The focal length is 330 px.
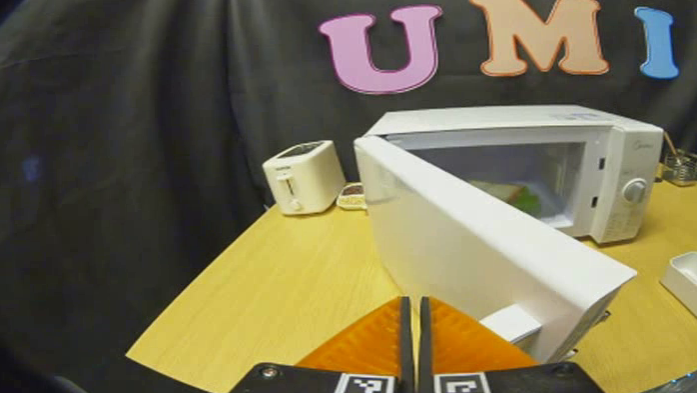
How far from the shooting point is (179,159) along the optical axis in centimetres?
72.8

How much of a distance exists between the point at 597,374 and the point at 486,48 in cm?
77.0

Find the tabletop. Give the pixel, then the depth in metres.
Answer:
[274,289], 0.466 metres

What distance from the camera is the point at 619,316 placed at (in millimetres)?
255

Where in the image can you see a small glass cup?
[680,168]

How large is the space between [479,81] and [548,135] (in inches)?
17.10

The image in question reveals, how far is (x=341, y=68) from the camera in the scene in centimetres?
75.3

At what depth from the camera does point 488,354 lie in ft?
0.290

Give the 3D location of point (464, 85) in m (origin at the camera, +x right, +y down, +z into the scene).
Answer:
(0.276, -0.311, 0.700)

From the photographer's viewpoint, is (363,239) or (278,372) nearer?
(278,372)

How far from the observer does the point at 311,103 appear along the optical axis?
32.08 inches

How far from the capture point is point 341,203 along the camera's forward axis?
72.9 centimetres

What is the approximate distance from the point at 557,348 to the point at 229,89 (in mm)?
960

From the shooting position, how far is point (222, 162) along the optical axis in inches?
33.68

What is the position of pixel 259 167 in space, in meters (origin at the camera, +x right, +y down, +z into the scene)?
(-0.274, -0.096, 0.940)

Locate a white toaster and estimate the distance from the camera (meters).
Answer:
(304,176), 0.672 meters

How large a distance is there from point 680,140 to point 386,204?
0.933 meters

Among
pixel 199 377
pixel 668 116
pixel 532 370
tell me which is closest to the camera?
pixel 532 370

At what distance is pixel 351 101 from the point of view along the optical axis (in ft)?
2.588

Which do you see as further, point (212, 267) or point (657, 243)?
point (212, 267)
